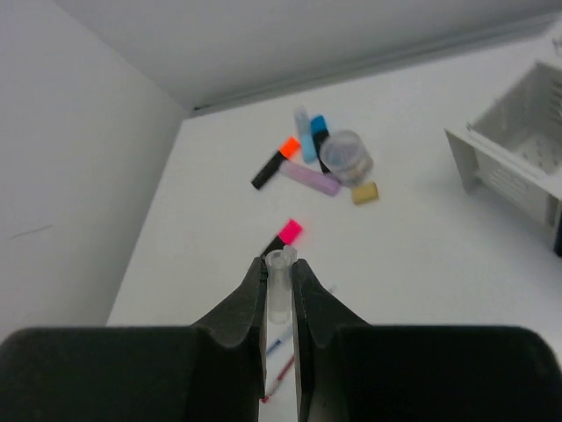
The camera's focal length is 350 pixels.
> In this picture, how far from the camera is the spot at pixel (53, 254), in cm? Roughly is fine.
69 centimeters.
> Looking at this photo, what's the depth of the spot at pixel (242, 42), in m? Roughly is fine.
0.67 meters.
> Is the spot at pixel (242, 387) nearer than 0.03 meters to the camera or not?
No.
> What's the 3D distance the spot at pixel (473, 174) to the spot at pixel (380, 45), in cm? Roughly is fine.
32 centimeters.
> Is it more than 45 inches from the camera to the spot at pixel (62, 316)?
No.
